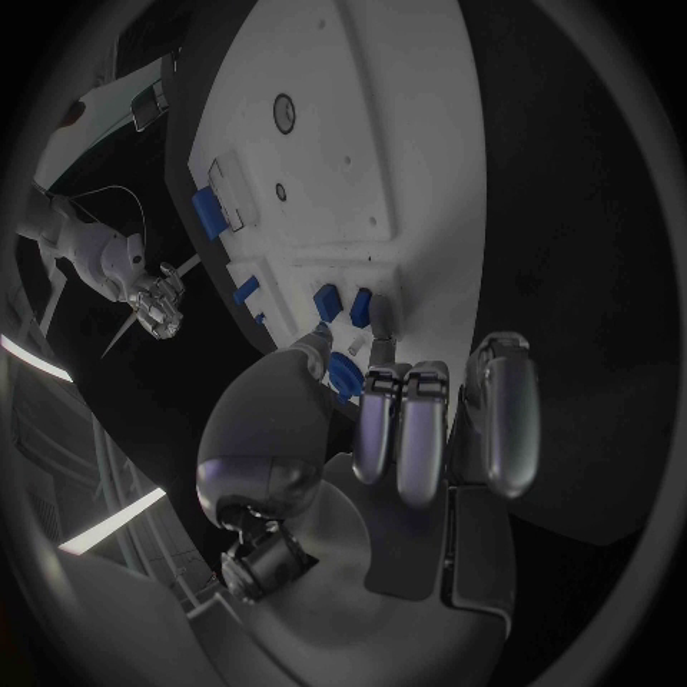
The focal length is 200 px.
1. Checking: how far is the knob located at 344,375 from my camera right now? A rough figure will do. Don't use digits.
twenty-five centimetres
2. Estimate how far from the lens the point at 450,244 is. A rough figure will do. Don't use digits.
nine centimetres
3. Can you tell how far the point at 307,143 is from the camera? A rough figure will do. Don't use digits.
ten centimetres
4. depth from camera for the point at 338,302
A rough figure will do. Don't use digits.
seventeen centimetres
